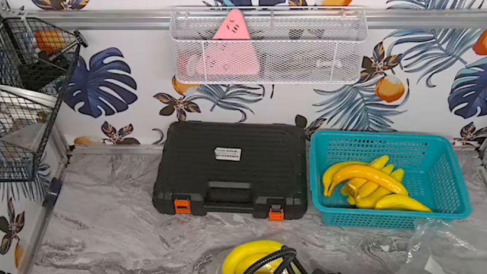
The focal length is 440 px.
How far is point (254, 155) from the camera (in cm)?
112.7
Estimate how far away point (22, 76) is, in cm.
93.7
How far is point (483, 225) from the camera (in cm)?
108.2
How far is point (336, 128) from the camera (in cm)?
123.2
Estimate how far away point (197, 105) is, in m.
1.181
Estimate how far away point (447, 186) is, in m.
1.070
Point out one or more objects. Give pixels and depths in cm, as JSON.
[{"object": "black plastic tool case", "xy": [202, 169], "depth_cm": 110.2}, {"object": "pink triangular object", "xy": [229, 54], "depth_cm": 88.5}, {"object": "black wire basket", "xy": [18, 74], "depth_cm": 94.9}, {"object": "white wire shelf basket", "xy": [314, 50], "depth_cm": 96.0}]
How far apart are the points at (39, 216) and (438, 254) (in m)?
0.997
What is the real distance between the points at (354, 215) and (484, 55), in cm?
49.4
